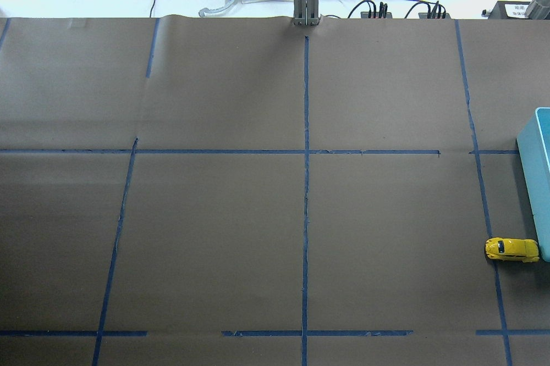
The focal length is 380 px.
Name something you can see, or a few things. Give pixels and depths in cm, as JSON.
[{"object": "aluminium frame post", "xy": [306, 12], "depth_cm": 99.2}, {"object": "black power strip", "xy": [438, 12], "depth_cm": 113.1}, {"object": "silver metal cup", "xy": [535, 9], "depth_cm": 107.7}]
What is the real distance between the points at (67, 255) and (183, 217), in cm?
24.6
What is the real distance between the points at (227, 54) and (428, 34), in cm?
53.2
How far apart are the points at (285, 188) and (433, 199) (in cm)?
33.2
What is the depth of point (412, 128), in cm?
92.5
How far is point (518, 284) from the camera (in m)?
0.792
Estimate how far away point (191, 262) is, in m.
0.804
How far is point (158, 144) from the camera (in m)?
0.899
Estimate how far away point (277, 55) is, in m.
0.995
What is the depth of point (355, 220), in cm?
83.9
